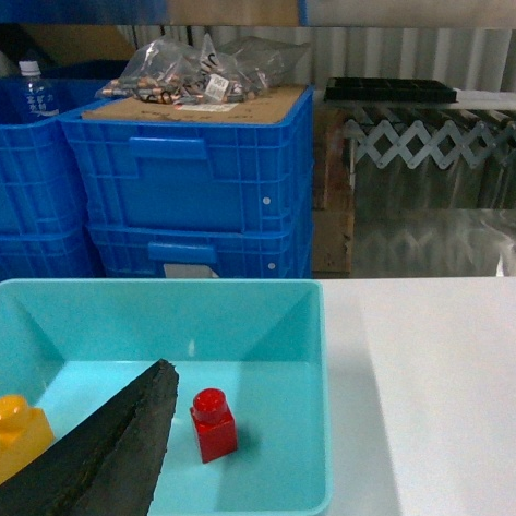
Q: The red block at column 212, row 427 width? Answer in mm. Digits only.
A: 31
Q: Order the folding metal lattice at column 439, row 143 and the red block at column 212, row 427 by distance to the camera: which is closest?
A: red block
